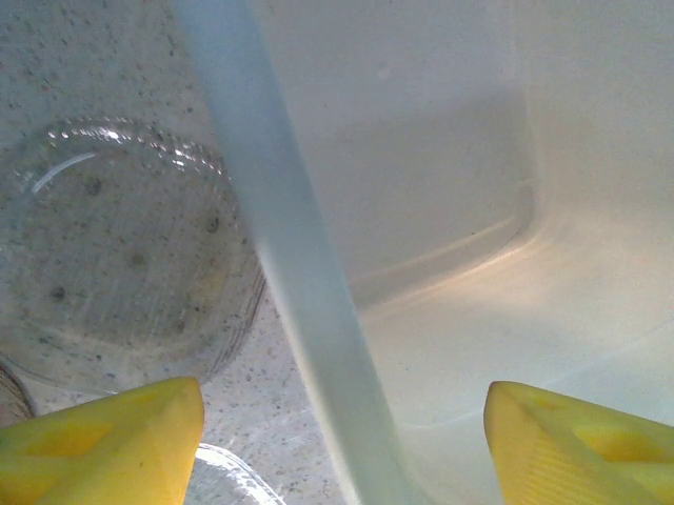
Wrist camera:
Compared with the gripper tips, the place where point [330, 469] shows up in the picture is lower.
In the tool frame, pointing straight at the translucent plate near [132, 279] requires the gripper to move down.
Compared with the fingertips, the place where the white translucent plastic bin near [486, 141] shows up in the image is higher.
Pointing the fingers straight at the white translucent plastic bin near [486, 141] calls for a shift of 9.7 centimeters right and 1.3 centimeters up.
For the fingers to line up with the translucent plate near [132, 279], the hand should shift 12.0 centimeters left.
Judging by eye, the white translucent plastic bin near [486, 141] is 28.1 centimeters from the camera.
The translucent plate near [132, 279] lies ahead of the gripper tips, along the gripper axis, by 13.0 centimeters.
